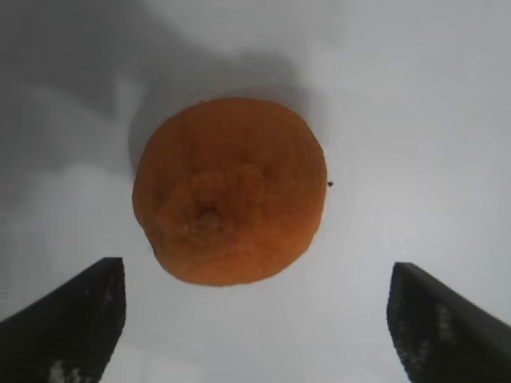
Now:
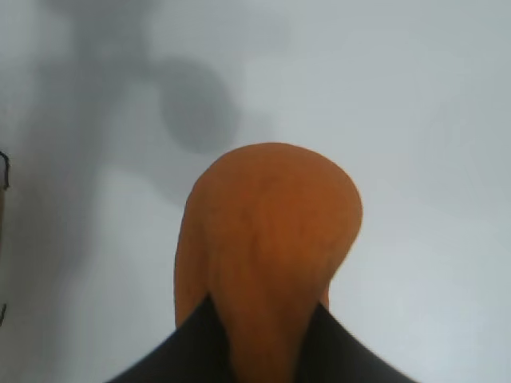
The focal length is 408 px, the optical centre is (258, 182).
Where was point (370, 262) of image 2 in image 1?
[337, 40]
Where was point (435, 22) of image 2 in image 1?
out of view
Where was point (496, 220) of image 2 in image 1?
out of view
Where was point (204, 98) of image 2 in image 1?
out of view
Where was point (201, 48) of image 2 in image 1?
out of view
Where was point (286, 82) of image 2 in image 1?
out of view
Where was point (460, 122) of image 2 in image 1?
out of view
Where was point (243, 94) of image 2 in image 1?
out of view
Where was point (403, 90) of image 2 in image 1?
out of view
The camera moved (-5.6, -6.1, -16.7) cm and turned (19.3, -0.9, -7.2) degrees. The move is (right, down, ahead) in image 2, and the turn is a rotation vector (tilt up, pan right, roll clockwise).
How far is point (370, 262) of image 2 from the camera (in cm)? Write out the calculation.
In image 1: (337, 40)
Lens distortion: small
Corrected for the turn = (337, 40) rotated by (-19.3, 0.9, 7.2) degrees = (347, 193)
Disparity in y = 193 - 262 = -69 px
Pixels from centre = 193 - 182 = 11 px
Depth = (focal length * move down - pixels from centre * move ahead) / disparity = (408 * (-6.1) - 11 * (-16.7)) / (-69) = (-2488.8 - (-183.7)) / (-69) = -2305.1 / (-69) = 33.4 cm
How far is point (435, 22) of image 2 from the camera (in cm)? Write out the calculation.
In image 1: out of view, so can't triangulate
Depth by eye ~ 32.8 cm
